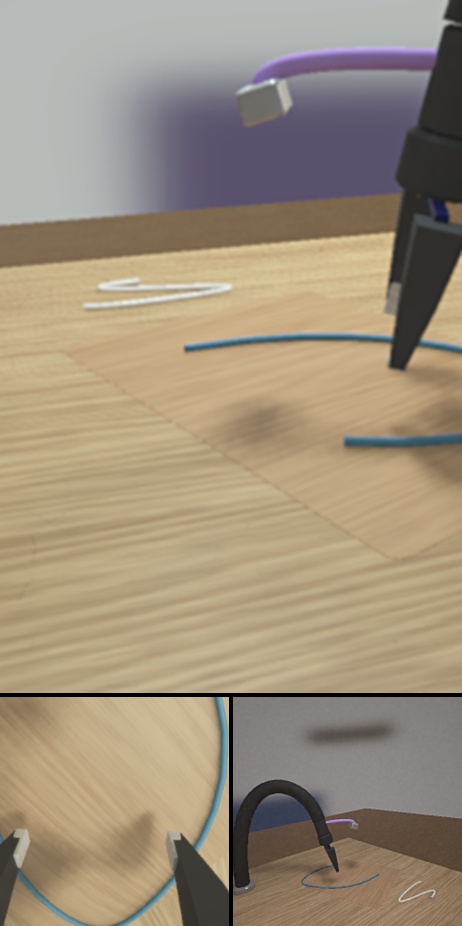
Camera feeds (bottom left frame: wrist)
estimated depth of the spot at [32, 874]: 24 cm
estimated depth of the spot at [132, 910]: 27 cm
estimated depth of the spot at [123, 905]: 26 cm
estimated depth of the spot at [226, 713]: 19 cm
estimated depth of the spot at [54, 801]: 21 cm
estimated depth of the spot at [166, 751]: 20 cm
